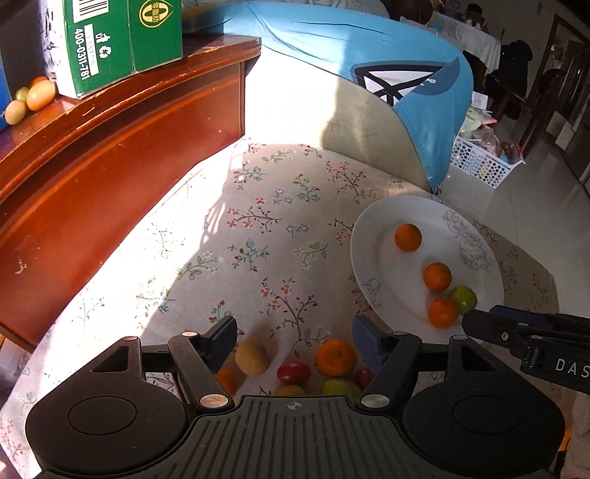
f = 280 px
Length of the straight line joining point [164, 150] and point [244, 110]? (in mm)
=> 176 mm.
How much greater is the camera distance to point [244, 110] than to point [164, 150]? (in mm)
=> 116 mm.
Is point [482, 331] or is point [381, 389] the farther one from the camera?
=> Point [482, 331].
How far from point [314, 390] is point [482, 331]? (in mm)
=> 139 mm.
